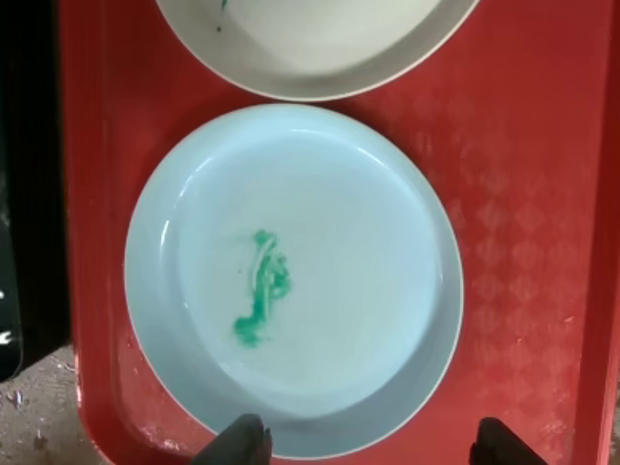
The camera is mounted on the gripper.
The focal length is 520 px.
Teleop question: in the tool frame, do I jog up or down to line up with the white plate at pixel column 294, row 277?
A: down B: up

A

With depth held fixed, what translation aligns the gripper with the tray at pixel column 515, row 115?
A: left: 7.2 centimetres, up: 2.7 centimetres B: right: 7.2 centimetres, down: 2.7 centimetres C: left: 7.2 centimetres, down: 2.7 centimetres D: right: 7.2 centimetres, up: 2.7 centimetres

D

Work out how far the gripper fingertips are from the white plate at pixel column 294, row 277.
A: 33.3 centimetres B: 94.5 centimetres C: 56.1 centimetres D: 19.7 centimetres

D

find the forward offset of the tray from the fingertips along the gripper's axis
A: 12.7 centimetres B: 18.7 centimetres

B

